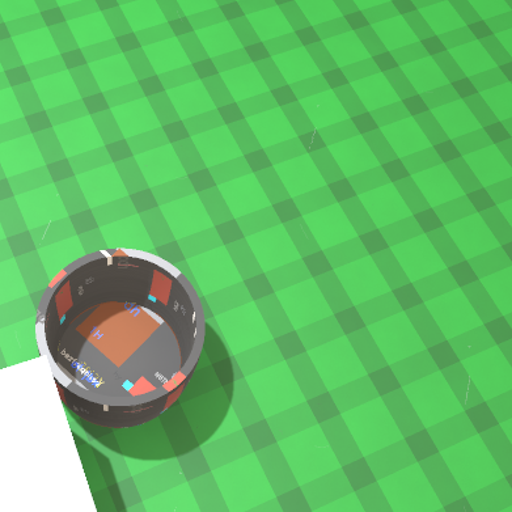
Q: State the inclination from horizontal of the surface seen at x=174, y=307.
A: 85°
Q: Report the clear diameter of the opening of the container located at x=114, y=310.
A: 81 mm
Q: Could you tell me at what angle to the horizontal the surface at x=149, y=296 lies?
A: 82°
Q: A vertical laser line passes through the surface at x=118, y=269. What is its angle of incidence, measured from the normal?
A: 88°
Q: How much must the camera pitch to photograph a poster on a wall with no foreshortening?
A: 62°
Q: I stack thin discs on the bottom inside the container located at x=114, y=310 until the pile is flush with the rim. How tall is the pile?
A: 52 mm
